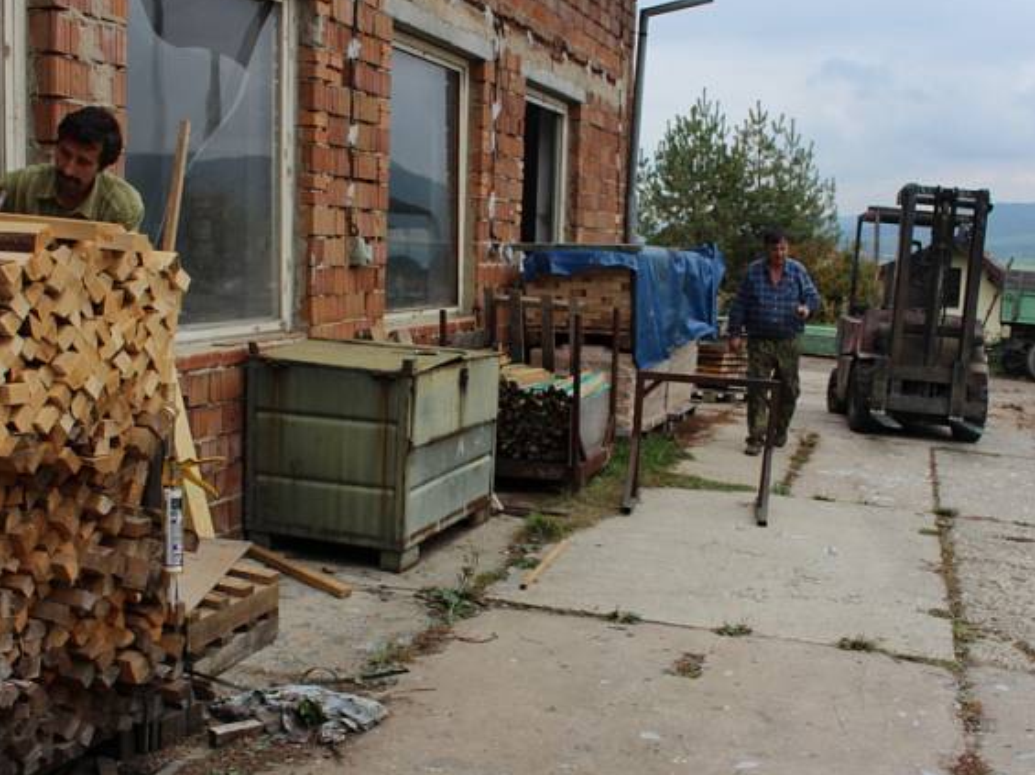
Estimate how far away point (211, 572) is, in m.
4.27
